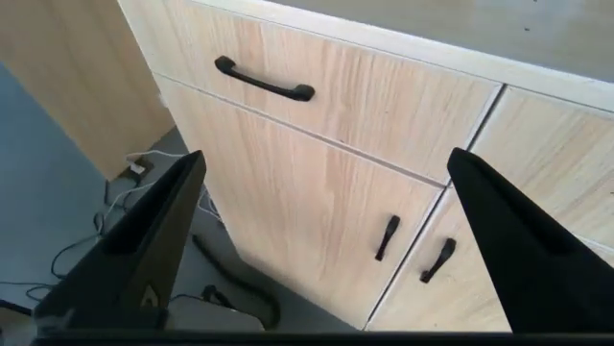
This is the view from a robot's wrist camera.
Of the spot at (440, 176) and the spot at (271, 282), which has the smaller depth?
The spot at (440, 176).
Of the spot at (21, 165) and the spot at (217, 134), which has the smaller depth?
The spot at (217, 134).
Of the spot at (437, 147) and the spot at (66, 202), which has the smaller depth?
The spot at (437, 147).
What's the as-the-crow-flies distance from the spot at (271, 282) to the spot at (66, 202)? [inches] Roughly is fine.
39 inches.
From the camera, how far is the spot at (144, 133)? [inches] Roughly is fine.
55 inches.
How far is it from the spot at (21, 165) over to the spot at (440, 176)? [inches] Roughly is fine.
74 inches.
